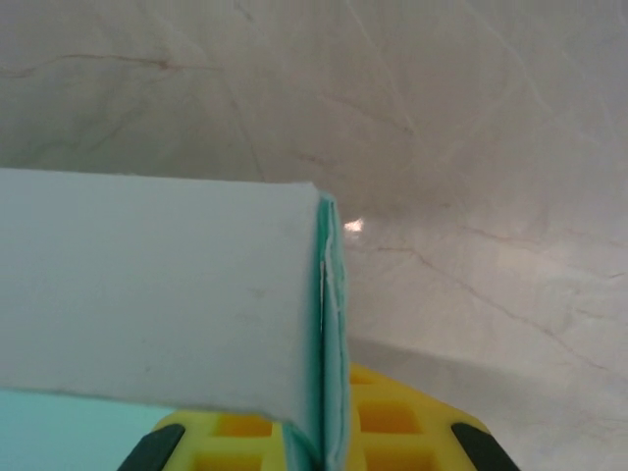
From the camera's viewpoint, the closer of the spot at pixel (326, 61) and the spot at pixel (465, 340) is the spot at pixel (326, 61).
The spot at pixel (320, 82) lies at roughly 4 inches from the camera.
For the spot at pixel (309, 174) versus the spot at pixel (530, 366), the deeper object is the spot at pixel (530, 366).
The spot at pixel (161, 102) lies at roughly 4 inches from the camera.
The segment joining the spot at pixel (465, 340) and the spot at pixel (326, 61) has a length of 4 inches.
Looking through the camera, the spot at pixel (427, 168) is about 4 inches away.
